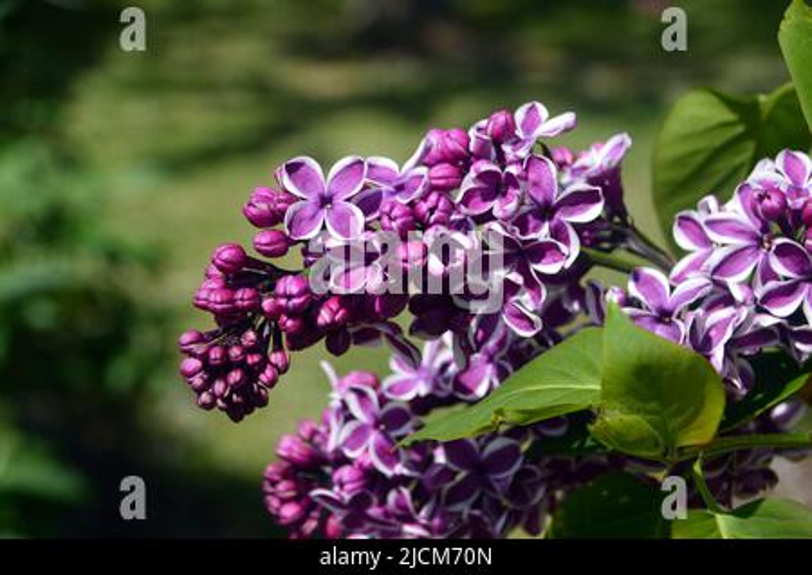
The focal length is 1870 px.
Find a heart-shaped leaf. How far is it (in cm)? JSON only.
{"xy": [531, 392], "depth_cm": 39.7}
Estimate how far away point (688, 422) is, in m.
0.39
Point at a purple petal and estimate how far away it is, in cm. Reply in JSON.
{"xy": [731, 229], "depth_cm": 40.5}
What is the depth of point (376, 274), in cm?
39.1
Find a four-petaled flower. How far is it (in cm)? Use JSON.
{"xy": [323, 197], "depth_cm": 40.0}
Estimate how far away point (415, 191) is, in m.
0.40
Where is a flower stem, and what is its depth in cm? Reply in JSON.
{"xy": [610, 260], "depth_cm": 43.0}
